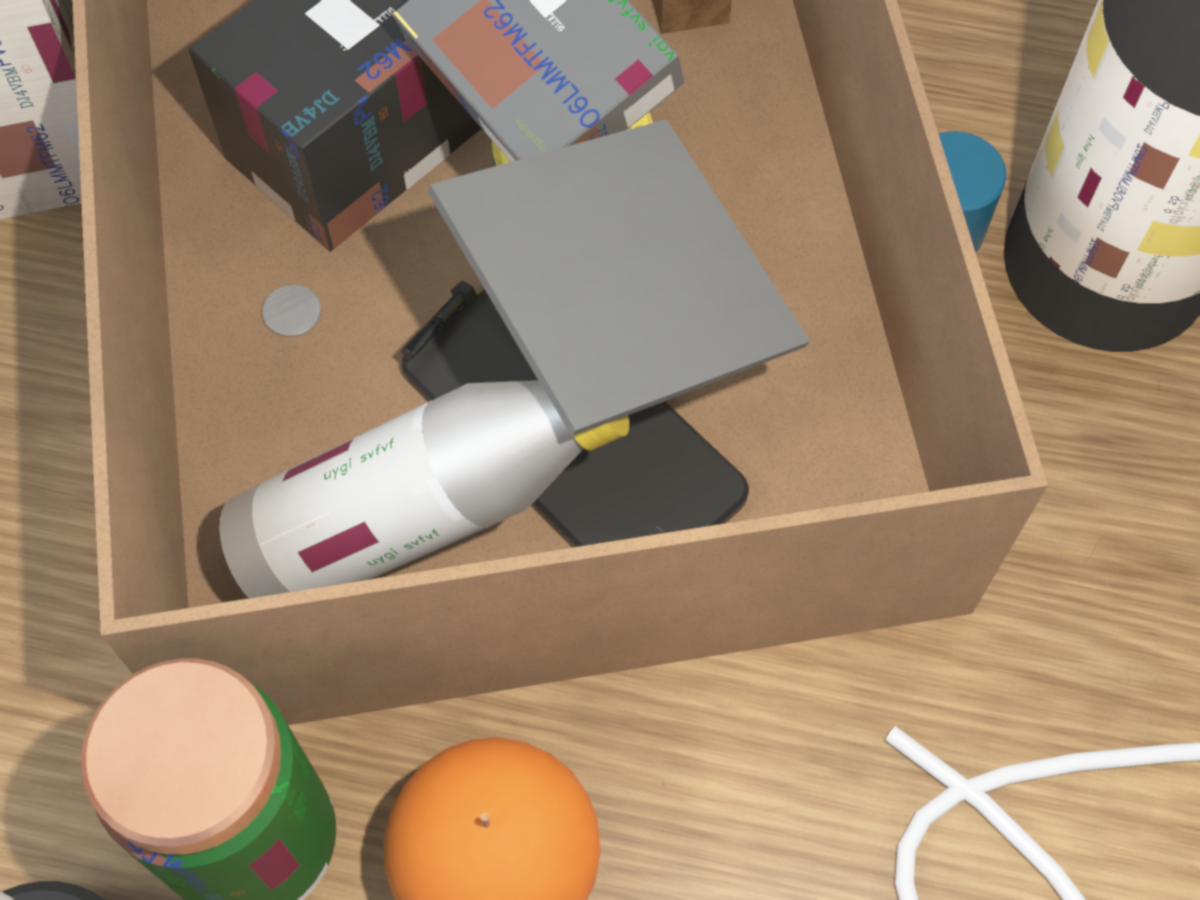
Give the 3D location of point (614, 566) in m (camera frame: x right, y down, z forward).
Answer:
(0.005, 0.037, 0.534)

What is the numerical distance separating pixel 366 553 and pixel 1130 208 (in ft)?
0.991

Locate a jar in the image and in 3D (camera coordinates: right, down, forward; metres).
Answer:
(208, 785), at (-0.115, 0.098, 0.492)

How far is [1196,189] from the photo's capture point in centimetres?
58.7

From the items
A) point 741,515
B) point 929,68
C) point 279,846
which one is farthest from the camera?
point 929,68

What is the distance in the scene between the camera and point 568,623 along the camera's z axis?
0.575 meters

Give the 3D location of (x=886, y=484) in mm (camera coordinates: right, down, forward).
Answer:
(113, 14, 663)

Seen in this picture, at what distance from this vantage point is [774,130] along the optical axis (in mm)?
737

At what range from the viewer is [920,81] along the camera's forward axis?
1.980ft

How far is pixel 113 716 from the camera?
1.643 ft

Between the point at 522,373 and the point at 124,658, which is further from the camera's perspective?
the point at 522,373

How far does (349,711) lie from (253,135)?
23.5cm

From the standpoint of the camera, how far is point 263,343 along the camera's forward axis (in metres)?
0.691

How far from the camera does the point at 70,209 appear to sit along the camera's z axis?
0.722m

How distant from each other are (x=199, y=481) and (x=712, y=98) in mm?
280

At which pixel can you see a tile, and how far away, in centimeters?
(617, 273), 58.6 centimeters

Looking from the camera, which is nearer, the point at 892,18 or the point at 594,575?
the point at 594,575

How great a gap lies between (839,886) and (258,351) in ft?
1.026

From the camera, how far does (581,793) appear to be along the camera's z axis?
56.5 cm
